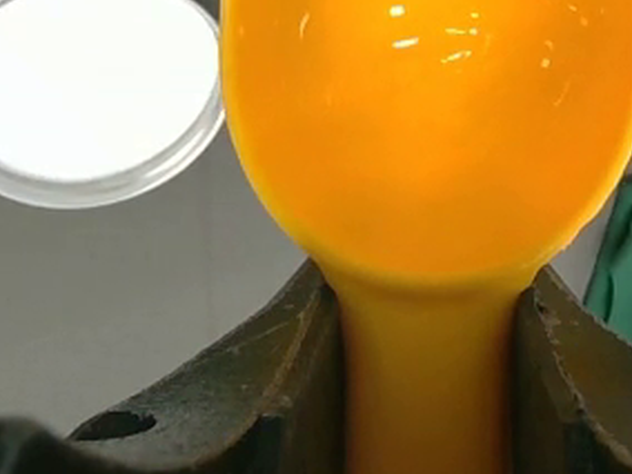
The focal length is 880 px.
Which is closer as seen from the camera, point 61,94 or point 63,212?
point 61,94

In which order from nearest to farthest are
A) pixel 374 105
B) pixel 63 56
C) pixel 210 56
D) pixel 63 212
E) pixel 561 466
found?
pixel 561 466 < pixel 374 105 < pixel 63 56 < pixel 210 56 < pixel 63 212

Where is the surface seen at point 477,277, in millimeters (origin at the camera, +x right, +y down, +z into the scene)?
(21, 5, 111)

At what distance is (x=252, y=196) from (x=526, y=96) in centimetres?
24.8

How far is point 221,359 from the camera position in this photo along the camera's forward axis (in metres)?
0.10

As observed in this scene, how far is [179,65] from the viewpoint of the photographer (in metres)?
0.29

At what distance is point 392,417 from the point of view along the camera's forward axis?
11.7cm

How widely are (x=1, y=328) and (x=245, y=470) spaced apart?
30.1 centimetres

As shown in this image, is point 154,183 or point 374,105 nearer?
point 374,105

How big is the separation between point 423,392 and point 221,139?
21.9 centimetres

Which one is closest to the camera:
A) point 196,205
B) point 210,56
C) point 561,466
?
point 561,466

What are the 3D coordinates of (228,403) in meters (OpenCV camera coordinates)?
(-0.008, 0.015, 0.083)

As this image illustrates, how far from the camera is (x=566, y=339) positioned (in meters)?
0.10

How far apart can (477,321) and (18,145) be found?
8.36 inches

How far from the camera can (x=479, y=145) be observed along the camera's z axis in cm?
10.7

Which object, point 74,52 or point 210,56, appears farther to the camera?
point 210,56

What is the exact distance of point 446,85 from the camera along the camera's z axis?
0.10m

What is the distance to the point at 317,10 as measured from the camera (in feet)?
0.35

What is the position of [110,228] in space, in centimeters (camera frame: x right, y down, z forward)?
(-7.3, -0.4, 33.1)

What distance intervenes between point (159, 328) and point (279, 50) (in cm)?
28.1

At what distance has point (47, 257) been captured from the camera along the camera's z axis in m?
0.33

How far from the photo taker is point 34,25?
10.33 inches

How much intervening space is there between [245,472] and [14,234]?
0.27 meters
